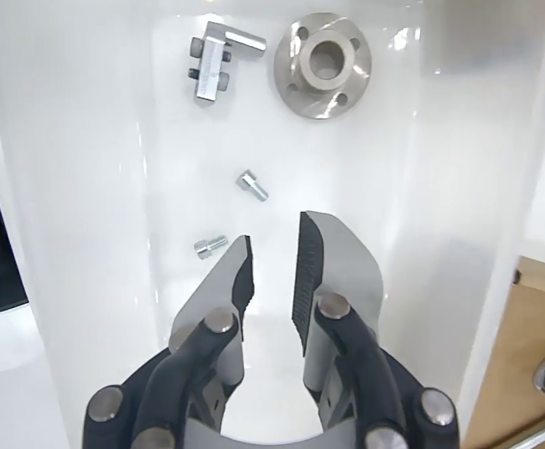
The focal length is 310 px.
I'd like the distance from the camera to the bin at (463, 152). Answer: Approximately 203 mm.
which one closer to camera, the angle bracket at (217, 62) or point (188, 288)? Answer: That would be the angle bracket at (217, 62).
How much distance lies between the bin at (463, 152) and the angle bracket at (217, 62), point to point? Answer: It's about 167 mm.
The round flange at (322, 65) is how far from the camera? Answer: It's 185 mm away.
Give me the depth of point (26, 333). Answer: The camera is 540 mm from point (26, 333).
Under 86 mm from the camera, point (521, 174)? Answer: Nope.
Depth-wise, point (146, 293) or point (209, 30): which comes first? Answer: I'd say point (209, 30).
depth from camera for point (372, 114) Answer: 198 mm from the camera.
